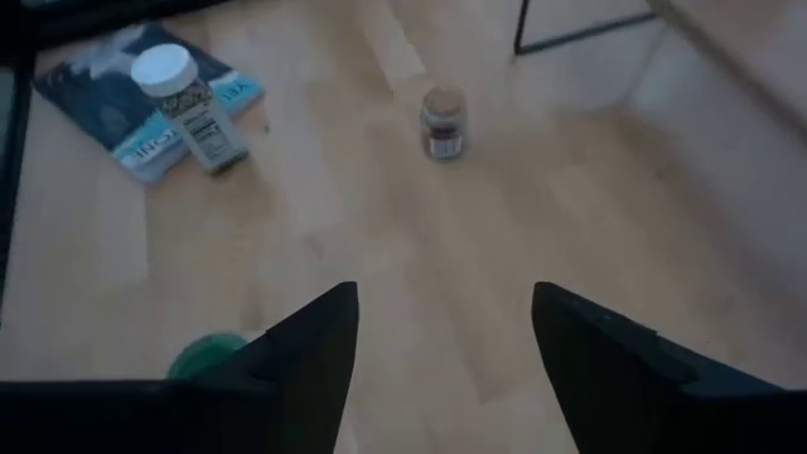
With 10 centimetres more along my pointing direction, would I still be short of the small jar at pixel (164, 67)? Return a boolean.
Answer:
true
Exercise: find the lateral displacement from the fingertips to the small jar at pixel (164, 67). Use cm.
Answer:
left by 19.3
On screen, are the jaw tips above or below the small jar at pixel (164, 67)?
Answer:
below
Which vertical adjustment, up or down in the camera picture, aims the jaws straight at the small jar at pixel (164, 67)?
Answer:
up
